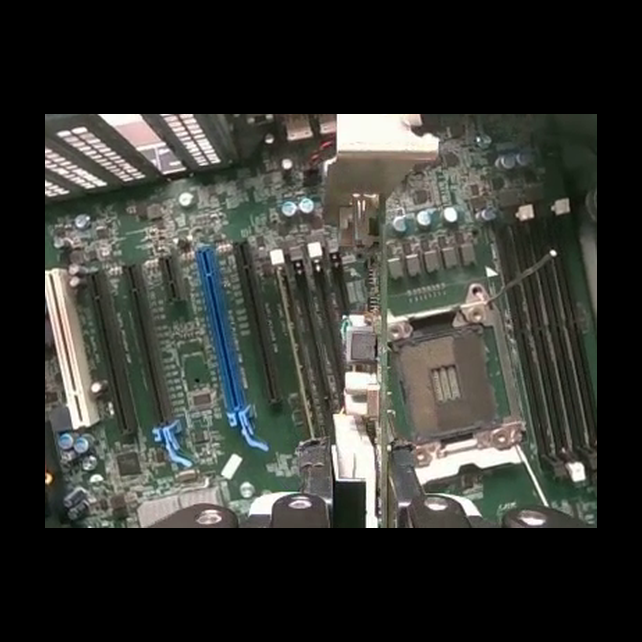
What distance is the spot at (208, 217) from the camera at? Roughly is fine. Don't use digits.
Thirty centimetres
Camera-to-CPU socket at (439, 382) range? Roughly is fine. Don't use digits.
Thirty-one centimetres
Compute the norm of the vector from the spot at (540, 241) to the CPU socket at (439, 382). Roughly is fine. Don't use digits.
Ten centimetres
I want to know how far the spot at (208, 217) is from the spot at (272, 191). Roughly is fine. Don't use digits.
Four centimetres
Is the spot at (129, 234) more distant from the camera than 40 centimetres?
No
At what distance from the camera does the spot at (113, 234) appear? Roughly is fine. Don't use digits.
Thirty centimetres
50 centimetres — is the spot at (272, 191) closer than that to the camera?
Yes
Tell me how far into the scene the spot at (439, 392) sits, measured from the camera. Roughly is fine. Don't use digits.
Thirty-one centimetres
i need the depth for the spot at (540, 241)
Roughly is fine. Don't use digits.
Thirty-one centimetres
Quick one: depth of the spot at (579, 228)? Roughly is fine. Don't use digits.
Thirty-one centimetres
